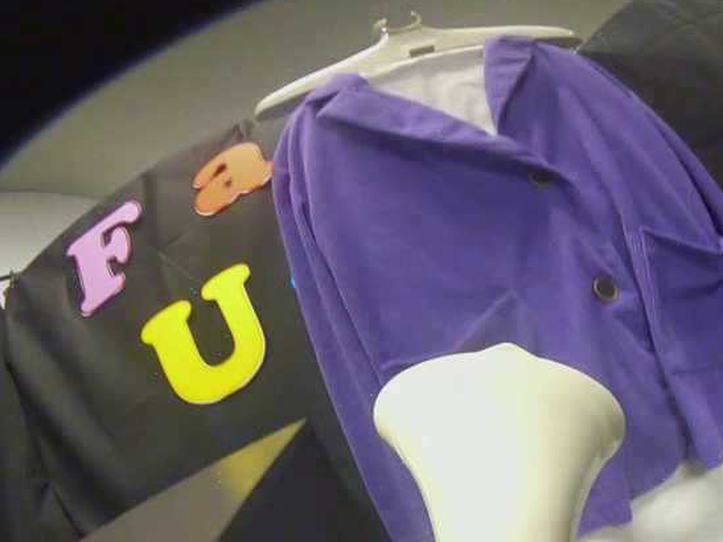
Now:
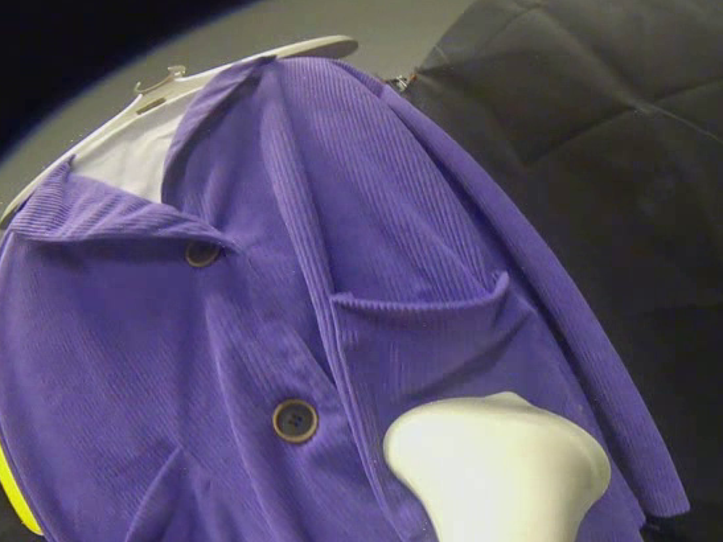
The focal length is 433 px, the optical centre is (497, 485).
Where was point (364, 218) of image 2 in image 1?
[649, 190]
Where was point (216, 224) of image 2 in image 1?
[549, 161]
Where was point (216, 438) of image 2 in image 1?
[543, 290]
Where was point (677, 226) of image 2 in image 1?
out of view
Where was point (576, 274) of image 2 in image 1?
out of view
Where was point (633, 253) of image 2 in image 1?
out of view
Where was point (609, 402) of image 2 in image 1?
out of view
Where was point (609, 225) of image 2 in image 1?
out of view
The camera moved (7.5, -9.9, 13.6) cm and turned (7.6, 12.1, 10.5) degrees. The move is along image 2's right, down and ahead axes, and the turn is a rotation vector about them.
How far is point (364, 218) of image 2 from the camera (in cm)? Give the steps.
Match in image 1: (649, 190)
Lens distortion: too large to triangulate
Estimated depth ≈ 15.5 cm
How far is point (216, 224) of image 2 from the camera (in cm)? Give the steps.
Match in image 1: (549, 161)
Lens distortion: too large to triangulate
Estimated depth ≈ 13.7 cm
